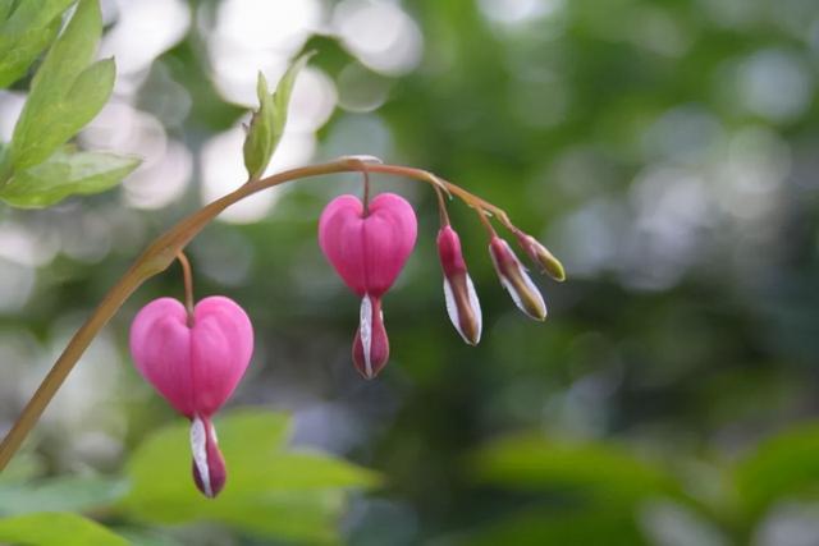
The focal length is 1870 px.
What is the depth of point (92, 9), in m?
0.25
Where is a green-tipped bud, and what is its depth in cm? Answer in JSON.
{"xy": [516, 279], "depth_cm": 24.5}
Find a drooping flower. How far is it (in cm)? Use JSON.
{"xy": [195, 368], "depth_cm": 24.6}
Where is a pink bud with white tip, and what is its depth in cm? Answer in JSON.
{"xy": [458, 288], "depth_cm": 24.6}
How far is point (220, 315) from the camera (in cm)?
25.2
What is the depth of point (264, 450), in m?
0.33
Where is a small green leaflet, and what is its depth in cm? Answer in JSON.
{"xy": [269, 119], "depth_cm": 24.4}
